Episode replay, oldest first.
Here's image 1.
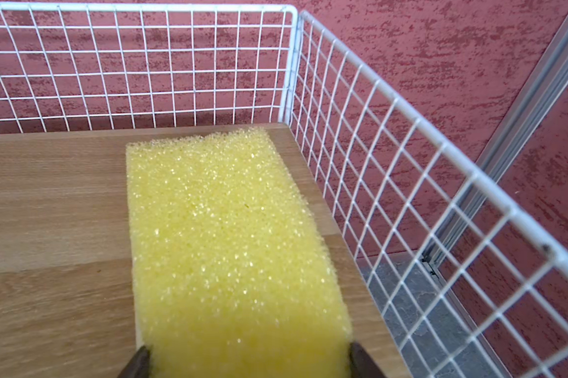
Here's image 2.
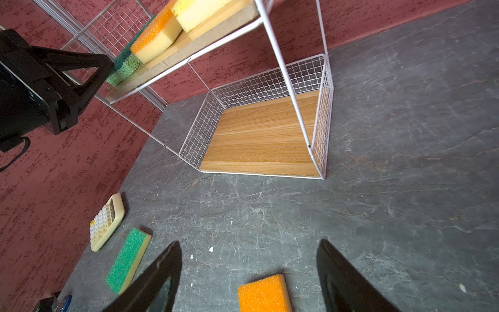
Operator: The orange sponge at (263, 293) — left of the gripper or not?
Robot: Nope
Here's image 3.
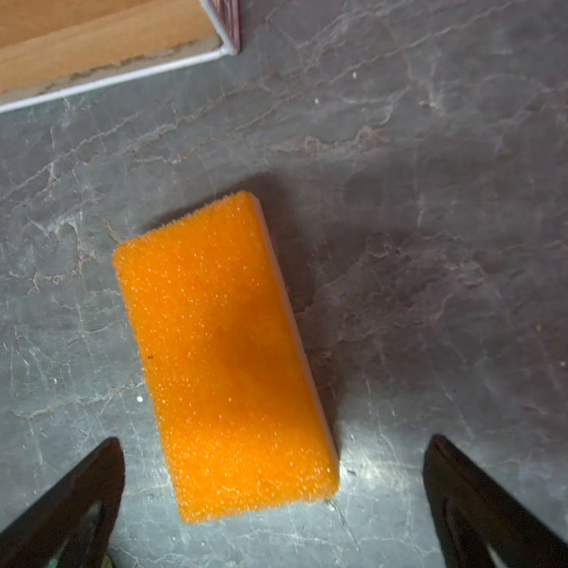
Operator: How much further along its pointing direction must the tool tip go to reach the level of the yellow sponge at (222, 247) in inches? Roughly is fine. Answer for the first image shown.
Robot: Approximately 1 inch
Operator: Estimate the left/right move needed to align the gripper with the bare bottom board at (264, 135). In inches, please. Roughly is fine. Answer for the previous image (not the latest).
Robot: 2 inches right
